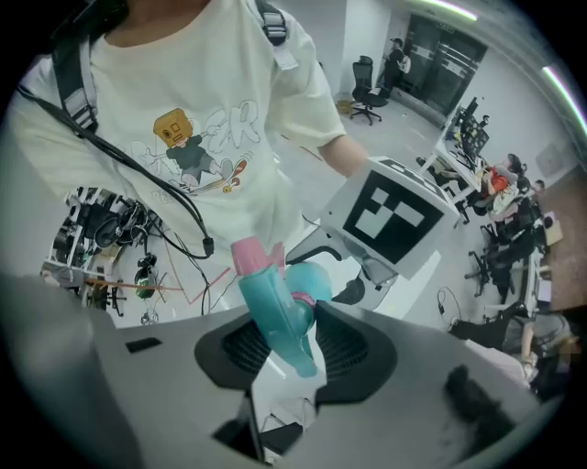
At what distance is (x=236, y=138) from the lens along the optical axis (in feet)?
0.59

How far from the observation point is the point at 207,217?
0.766 ft

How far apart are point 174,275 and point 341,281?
2.00 metres

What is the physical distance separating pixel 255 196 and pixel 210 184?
95mm

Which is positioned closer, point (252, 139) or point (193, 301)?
point (252, 139)

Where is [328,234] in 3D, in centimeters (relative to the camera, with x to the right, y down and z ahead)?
(3.7, -0.2, 15.8)

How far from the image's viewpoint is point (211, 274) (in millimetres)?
1398

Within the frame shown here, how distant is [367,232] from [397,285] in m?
0.63

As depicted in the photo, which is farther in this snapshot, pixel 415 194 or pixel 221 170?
pixel 221 170

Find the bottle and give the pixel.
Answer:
(315, 279)

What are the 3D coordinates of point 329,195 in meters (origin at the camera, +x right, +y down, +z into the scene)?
(0.397, -0.480, 1.593)

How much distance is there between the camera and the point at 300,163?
1777 mm

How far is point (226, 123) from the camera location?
0.15 meters

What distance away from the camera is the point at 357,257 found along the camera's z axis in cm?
13.5

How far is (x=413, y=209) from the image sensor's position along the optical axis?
0.07 m

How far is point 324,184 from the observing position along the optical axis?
5.396ft

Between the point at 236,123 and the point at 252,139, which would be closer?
the point at 236,123

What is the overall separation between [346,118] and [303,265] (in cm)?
316.9
